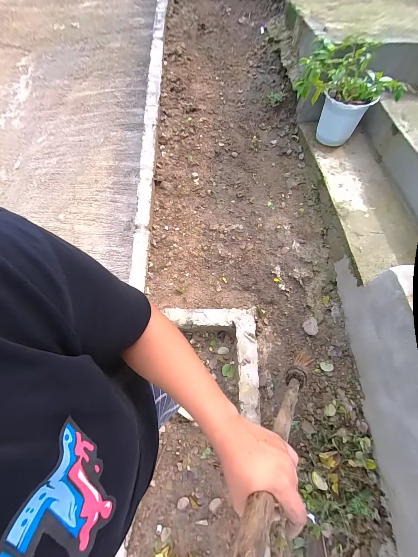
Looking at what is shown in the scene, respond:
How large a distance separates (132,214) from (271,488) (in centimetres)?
163.0

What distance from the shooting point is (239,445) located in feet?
0.936

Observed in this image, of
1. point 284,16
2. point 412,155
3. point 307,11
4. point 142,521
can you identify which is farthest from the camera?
point 284,16

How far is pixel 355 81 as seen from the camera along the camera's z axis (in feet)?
3.989

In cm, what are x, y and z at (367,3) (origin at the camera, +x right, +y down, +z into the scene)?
(96.7, -167.3, 139.2)

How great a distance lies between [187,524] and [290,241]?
1.473m

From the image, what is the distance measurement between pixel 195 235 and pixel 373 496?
1.470 m

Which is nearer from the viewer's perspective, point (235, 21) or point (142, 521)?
point (142, 521)

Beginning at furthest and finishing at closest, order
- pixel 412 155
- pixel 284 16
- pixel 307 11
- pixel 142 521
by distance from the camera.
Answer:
pixel 284 16
pixel 307 11
pixel 412 155
pixel 142 521

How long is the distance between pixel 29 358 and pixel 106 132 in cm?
216.0

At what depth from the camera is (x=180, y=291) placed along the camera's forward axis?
1.327 meters

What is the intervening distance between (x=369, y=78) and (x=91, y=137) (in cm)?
186.3

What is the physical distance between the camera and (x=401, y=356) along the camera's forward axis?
0.841m

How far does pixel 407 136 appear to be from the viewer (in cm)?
121.6

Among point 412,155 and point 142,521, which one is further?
point 412,155

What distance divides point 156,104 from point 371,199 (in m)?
1.475

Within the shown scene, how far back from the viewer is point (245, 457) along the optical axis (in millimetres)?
278

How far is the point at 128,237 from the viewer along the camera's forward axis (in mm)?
1598

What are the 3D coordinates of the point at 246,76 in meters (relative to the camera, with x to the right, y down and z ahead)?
(0.285, -1.549, 1.757)

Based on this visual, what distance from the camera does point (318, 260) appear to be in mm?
1281

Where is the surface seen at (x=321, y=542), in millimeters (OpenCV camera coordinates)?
(457, 1074, 931)

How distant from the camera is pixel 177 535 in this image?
1.016 metres

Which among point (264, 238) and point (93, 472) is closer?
point (93, 472)
